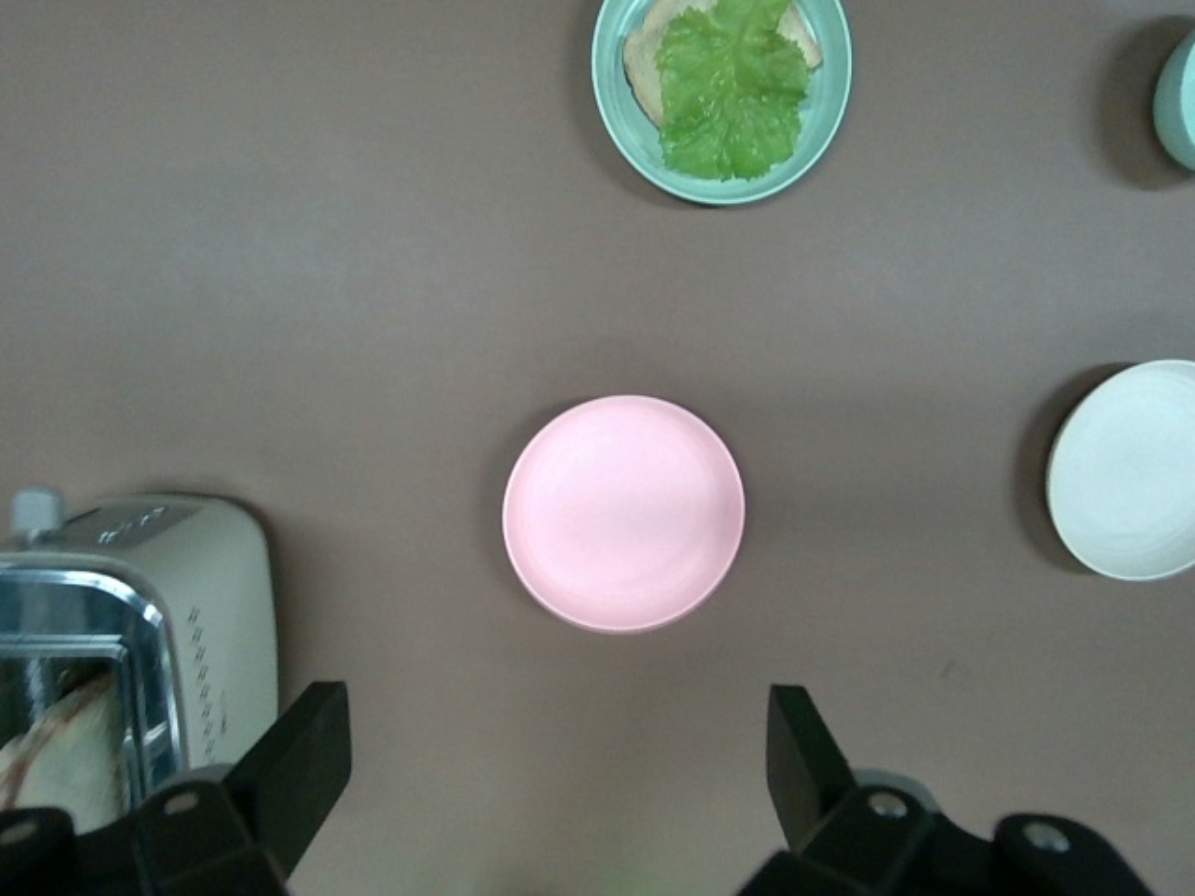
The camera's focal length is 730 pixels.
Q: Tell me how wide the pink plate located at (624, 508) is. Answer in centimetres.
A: 19.7
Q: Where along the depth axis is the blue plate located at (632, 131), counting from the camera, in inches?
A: 21.8
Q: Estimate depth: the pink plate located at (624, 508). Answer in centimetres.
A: 61.2
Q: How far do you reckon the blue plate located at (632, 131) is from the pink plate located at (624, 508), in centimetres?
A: 30.0
